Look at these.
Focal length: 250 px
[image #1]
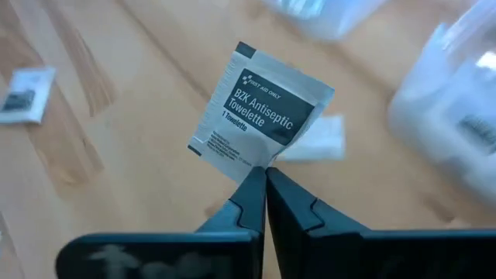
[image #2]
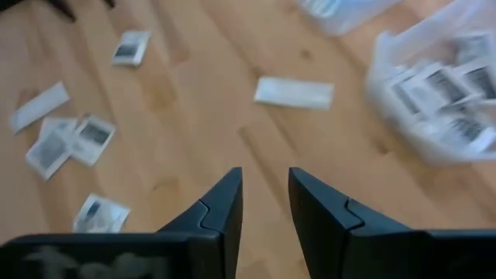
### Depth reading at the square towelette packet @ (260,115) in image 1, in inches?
4.3 inches

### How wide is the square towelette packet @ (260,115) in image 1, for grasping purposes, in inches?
1.7 inches

